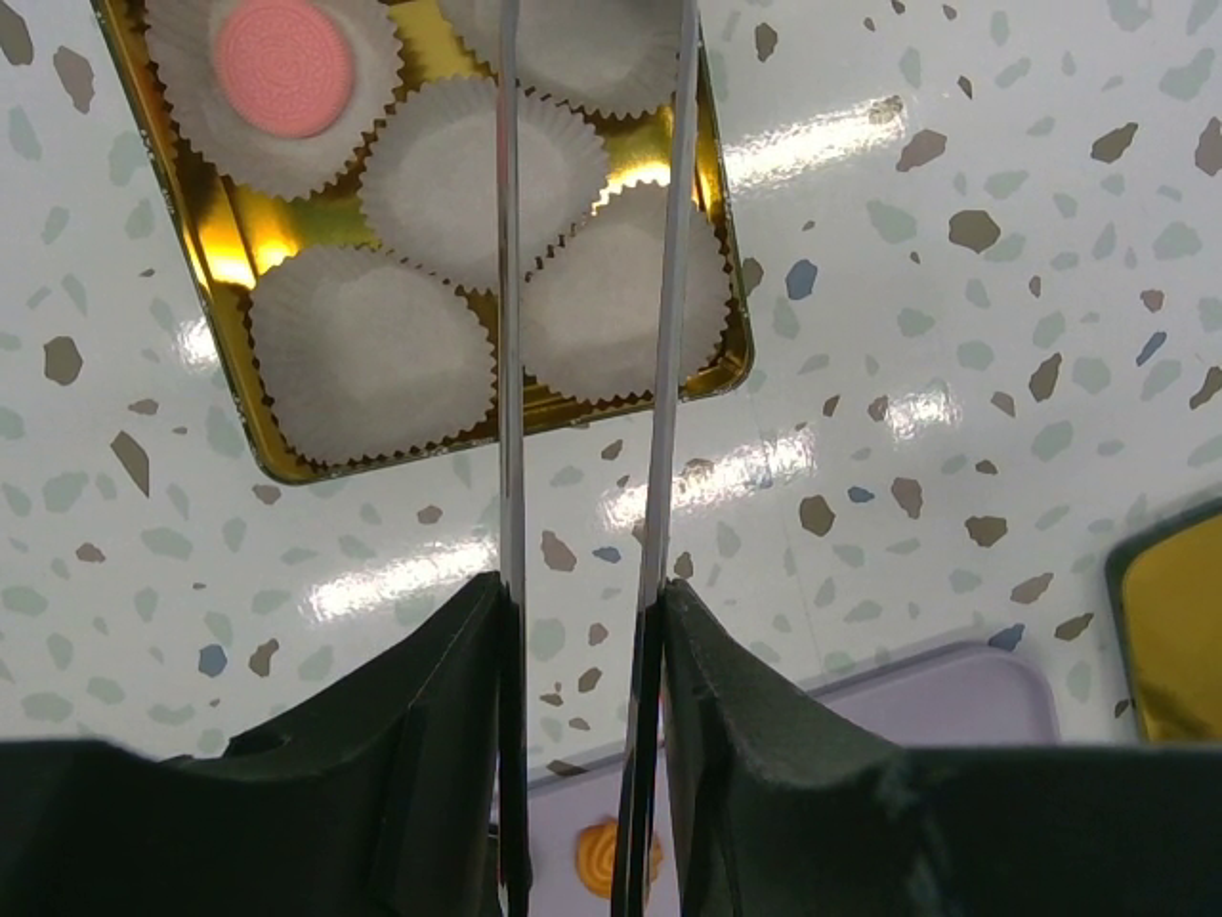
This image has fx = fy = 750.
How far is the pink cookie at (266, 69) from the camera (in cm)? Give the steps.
True size: about 4.8 cm
Opposite edges: (216, 69), (354, 69)
Apparent size = 354 - 216 = 138 px
Distance from the camera = focal length * true size / apparent size = 750 * 4.8 / 138 = 26.1 cm
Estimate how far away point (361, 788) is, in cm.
6.3
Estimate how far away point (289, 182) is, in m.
0.248
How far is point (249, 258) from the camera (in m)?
0.250
